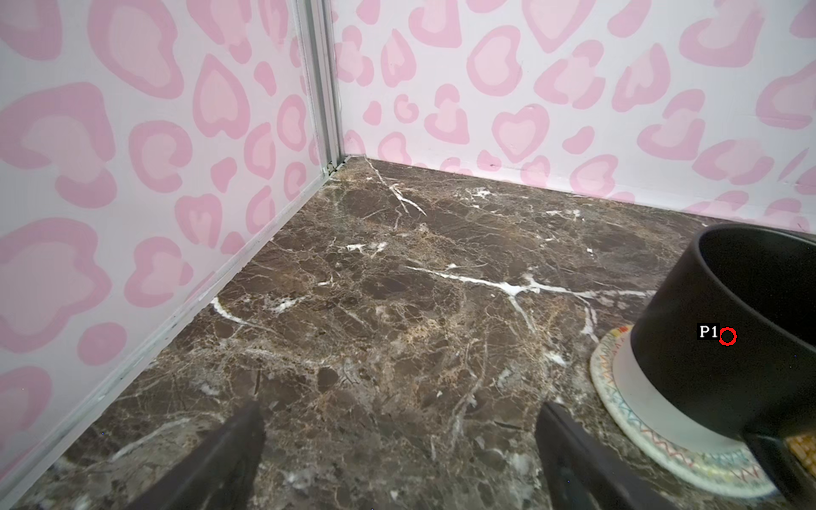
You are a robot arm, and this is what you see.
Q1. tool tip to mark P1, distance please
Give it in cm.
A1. 15.5

